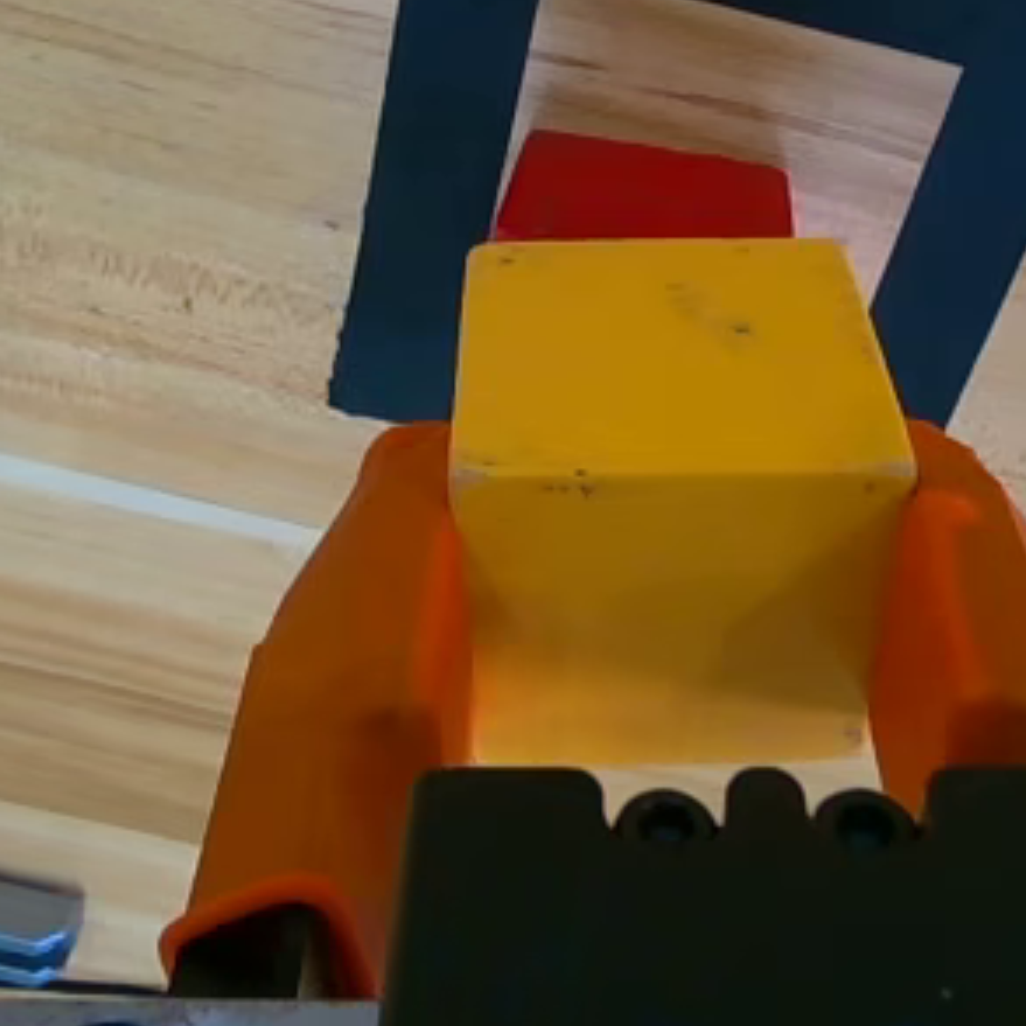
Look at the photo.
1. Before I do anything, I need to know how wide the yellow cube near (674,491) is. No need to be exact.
39 mm
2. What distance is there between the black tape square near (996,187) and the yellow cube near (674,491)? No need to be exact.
111 mm
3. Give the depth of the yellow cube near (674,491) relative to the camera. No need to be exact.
120 mm
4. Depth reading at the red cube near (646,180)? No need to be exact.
199 mm
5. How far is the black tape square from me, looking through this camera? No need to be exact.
209 mm
